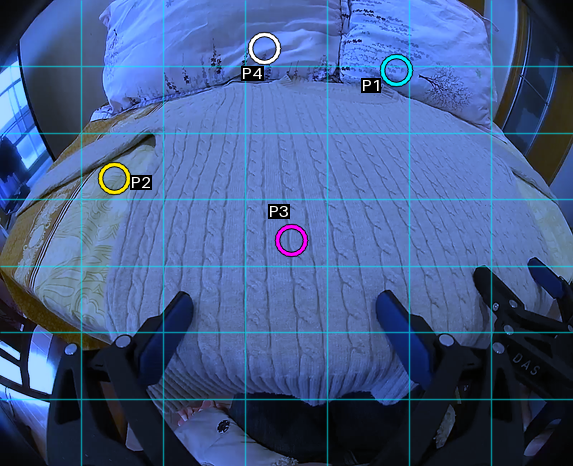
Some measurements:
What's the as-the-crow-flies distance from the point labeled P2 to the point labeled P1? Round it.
48 cm

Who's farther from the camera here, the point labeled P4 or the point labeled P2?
the point labeled P4

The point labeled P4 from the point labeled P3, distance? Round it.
37 cm

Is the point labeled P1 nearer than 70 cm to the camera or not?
yes

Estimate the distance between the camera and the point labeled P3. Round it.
13 cm

